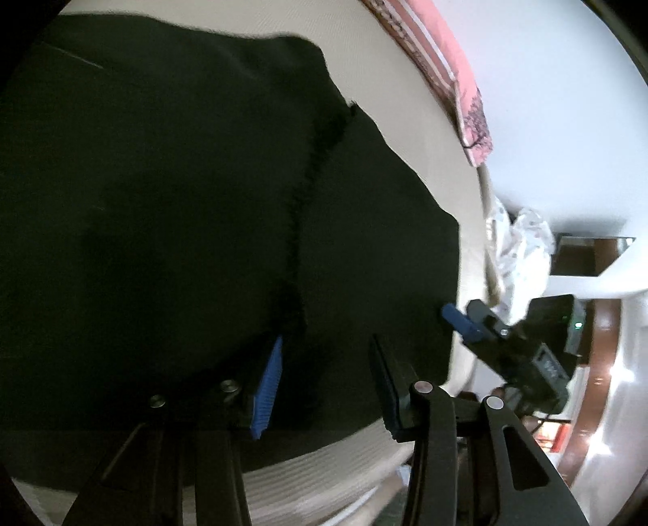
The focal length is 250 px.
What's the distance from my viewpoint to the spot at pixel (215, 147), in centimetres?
9.3 centimetres

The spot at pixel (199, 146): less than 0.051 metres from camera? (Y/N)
N

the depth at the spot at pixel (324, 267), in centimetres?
14.2 centimetres

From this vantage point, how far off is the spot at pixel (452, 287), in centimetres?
27.2 centimetres

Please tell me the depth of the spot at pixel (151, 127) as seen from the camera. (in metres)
0.071 metres

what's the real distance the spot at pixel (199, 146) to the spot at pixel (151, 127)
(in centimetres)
2.5 centimetres

